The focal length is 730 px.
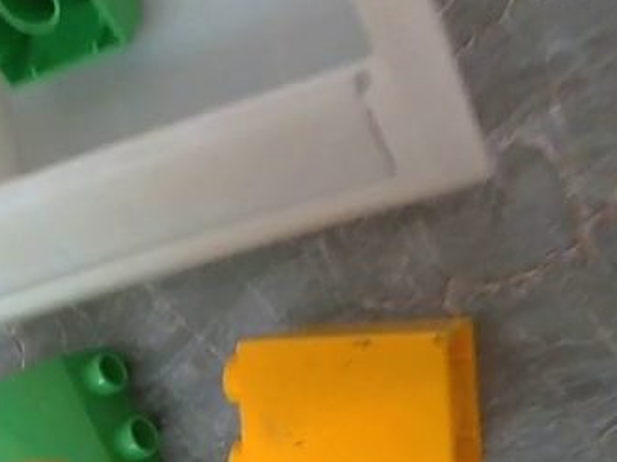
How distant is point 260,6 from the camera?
167 mm

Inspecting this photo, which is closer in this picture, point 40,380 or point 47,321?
point 40,380

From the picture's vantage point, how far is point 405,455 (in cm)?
12.2

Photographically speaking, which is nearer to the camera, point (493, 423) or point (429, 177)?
point (429, 177)

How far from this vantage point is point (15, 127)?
187mm

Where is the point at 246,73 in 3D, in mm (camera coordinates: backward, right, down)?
(-168, -13, -36)

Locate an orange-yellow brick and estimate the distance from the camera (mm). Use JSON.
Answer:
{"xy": [356, 420], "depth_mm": 126}

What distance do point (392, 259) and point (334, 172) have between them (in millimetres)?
38

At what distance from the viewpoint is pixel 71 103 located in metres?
0.183

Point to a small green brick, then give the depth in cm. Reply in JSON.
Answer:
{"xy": [30, 429], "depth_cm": 16.0}

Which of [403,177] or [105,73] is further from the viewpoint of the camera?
[105,73]

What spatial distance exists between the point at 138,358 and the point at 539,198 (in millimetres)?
99

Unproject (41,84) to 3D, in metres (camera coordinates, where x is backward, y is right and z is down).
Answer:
(-0.185, -0.063, -0.035)

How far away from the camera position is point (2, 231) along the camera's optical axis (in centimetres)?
13.9

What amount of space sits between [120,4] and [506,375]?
0.114m

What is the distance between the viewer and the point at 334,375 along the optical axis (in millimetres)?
128

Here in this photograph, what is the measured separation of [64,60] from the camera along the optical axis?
0.169 metres

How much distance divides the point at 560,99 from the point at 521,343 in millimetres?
51

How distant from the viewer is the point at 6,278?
14.5 cm
